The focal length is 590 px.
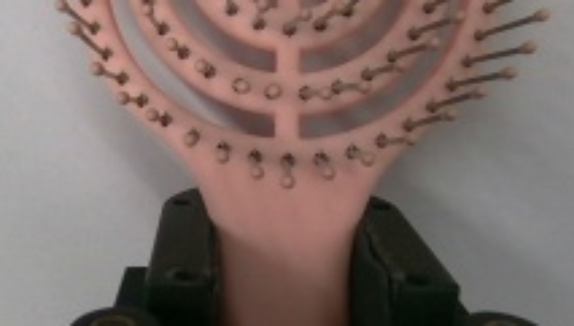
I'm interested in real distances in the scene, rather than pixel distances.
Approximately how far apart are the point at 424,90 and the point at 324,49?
0.01 meters

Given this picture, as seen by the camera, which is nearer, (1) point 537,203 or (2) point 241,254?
(2) point 241,254

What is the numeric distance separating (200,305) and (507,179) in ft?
0.25

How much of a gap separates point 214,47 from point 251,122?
0.01m

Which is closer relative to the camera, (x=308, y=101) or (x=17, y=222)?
(x=308, y=101)

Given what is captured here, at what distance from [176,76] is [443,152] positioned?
62 millimetres

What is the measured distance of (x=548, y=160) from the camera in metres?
0.12

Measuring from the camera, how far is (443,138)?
4.69 inches

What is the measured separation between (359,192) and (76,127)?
6.4cm

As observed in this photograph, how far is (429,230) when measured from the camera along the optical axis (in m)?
0.12

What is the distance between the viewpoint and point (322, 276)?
0.261 feet

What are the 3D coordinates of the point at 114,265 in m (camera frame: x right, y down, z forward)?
(-0.035, 0.021, 0.115)

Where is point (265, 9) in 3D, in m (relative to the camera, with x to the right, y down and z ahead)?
(-0.003, -0.019, 0.075)

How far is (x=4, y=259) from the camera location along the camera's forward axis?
0.373ft

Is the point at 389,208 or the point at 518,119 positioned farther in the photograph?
the point at 518,119

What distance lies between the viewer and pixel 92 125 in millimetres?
115

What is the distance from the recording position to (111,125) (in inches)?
4.53

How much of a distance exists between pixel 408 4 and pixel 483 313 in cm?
3.9

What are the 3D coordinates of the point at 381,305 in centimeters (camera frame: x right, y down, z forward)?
(1.1, 1.8, 7.3)

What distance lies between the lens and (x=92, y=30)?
7.7cm

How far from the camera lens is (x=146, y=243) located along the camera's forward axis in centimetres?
11.6
